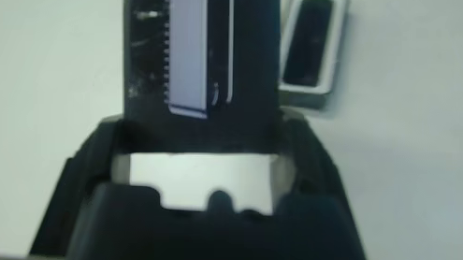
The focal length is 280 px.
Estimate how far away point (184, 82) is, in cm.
9.9
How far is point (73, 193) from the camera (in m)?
0.073
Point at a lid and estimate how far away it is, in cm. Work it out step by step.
Location: (200, 16)
Endpoints: (124, 31), (278, 33)
Size in the image = sqrt((278 - 124)**2 + (33 - 31)**2) = 154 px
Real size ~ 5.5 cm
Depth = focal length * real size / size in the image = 280 * 5.5 / 154 = 10.0 cm
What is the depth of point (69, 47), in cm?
33.8
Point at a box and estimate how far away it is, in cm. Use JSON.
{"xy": [340, 25], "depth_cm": 22.4}
